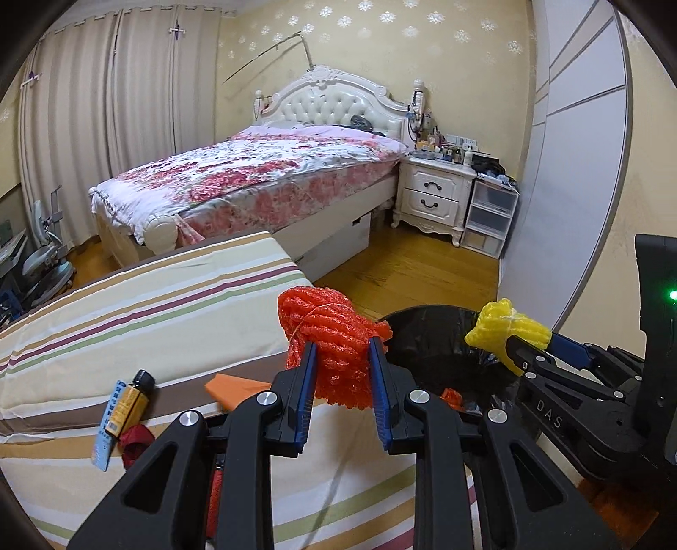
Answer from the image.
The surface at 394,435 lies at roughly 6.3cm from the camera.
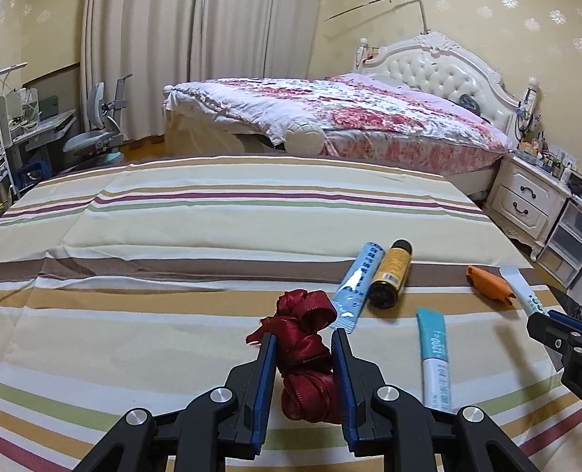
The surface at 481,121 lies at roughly 144.2cm from the camera.
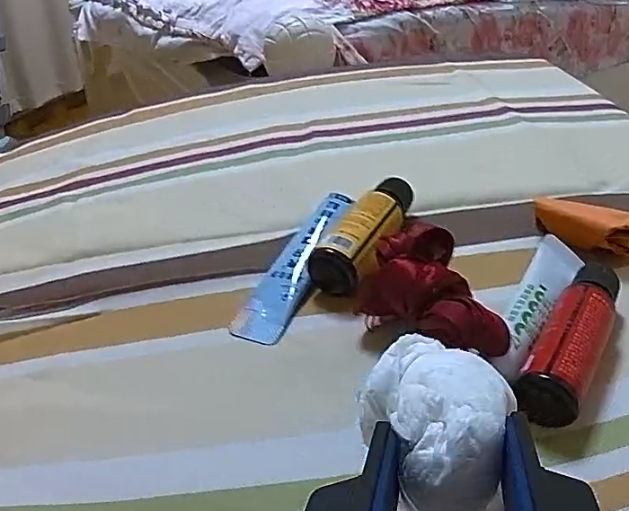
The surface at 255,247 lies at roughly 27.1cm from the camera.
